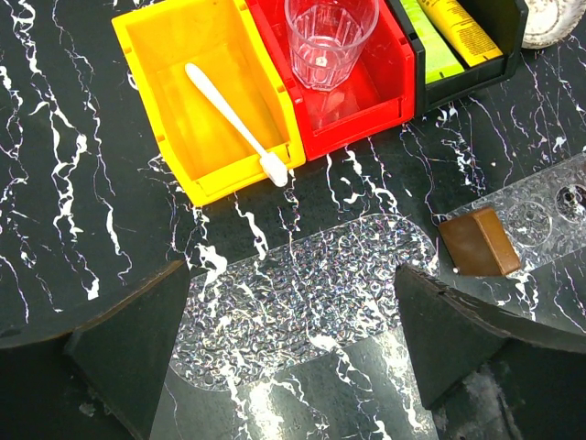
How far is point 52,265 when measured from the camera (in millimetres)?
366

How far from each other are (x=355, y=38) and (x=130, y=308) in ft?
1.173

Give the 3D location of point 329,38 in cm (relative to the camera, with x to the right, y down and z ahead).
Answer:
(3.9, -20.6, 39.4)

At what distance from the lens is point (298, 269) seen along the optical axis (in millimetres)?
371

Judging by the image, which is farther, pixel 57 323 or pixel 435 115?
pixel 435 115

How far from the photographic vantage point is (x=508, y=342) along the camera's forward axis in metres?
0.071

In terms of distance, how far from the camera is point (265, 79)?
0.331 meters

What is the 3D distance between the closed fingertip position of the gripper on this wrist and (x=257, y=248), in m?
0.227

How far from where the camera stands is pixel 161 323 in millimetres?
119

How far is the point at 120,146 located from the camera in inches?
15.16

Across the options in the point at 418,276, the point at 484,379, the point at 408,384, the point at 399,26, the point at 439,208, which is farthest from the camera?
the point at 439,208

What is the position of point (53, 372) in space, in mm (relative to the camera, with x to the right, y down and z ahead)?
(-45, 28, 66)

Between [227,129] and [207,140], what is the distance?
0.98 inches

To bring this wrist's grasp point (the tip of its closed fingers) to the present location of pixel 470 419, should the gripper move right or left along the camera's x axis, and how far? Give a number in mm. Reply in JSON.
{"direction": "right", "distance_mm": 44}

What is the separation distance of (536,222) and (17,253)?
0.541m

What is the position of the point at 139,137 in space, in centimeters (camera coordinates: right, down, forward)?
(-16.9, -9.4, 38.7)

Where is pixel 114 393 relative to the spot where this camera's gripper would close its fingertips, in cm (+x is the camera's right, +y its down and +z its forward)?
(-4.3, 2.3, -6.0)

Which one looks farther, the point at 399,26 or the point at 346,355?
the point at 346,355

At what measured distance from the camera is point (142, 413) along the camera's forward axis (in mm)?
105

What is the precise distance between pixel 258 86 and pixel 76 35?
0.219 metres

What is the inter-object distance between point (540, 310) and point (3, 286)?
1.833 feet

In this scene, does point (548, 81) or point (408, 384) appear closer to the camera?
point (408, 384)

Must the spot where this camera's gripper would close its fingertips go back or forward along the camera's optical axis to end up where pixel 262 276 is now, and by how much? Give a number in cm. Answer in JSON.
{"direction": "forward", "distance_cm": 22.0}

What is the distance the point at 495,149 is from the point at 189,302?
0.370 meters

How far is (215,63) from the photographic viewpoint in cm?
39.9

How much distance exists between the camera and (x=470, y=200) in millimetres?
387

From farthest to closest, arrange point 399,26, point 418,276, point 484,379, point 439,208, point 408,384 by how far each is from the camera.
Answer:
point 439,208
point 408,384
point 399,26
point 418,276
point 484,379
